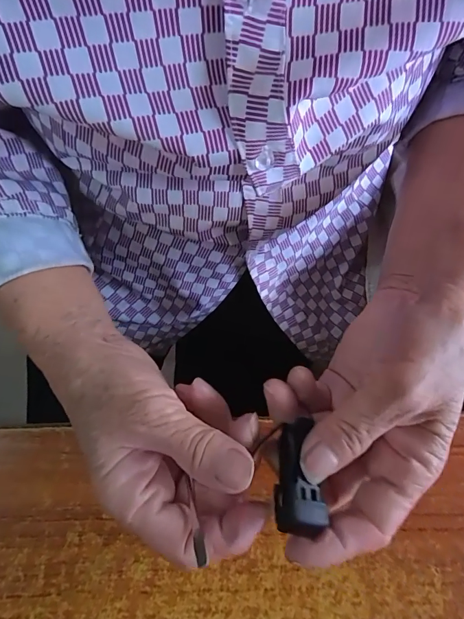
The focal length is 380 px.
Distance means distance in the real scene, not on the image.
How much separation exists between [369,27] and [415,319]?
0.432 ft

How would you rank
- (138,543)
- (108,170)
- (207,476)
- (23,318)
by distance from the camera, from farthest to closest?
1. (108,170)
2. (138,543)
3. (23,318)
4. (207,476)

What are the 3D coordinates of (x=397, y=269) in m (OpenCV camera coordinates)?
(0.098, -0.024, 0.227)

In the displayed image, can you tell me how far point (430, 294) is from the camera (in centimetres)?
19.7

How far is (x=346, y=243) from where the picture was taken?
380 millimetres

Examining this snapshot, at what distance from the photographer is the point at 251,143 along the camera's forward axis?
19.1 cm

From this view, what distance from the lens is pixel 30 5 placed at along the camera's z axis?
6.21 inches

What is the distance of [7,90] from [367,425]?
8.54 inches

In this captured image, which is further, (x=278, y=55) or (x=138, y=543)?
(x=138, y=543)

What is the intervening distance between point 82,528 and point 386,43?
1.003 feet

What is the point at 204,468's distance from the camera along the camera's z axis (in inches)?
6.55

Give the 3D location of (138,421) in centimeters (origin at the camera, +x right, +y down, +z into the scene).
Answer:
(-4.2, 5.0, 17.3)

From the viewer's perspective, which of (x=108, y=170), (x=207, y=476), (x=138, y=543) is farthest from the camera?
(x=108, y=170)

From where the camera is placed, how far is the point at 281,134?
7.36 inches

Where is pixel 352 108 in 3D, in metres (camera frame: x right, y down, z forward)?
(0.065, -0.108, 0.205)

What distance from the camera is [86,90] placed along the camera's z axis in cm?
17.3

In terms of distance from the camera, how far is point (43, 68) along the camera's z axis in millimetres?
168

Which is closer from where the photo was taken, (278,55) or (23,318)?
(278,55)

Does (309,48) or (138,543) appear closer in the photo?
(309,48)

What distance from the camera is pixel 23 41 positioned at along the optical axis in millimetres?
164

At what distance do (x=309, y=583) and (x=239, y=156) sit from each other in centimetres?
25.0

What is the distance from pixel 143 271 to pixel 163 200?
95 millimetres

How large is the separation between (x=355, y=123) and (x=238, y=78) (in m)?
0.072
